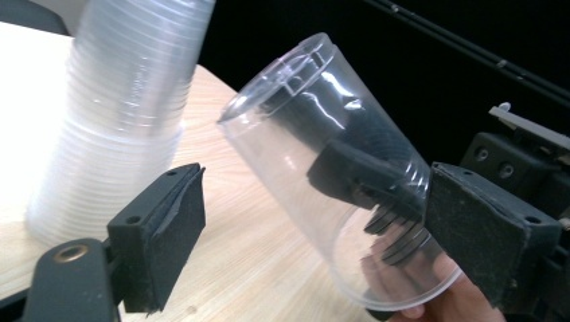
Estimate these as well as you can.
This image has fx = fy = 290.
more distant of the cup located at (x=323, y=167) / the point at (x=217, y=168) = the point at (x=217, y=168)
the point at (x=39, y=55) camera depth = 35.4 cm
depth reading for the point at (x=340, y=134) = 11.6 cm
Euclidean distance the point at (x=340, y=134) to the cup located at (x=323, y=167) = 1.5 cm
excess range of the point at (x=221, y=38) relative to the point at (x=221, y=103) = 64.8 cm
the point at (x=242, y=44) observed depth = 112.6 cm
depth at the point at (x=360, y=270) = 13.3 cm
